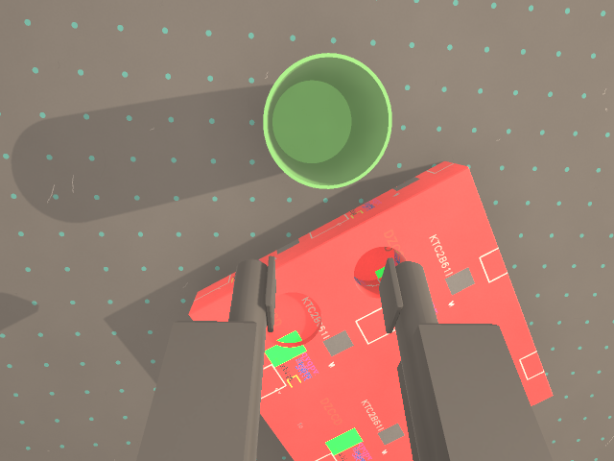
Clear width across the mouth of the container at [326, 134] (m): 0.041 m
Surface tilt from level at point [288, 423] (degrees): 0°
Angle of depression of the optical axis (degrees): 72°
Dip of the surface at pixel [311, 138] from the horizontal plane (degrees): 0°
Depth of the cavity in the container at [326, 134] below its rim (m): 0.048 m
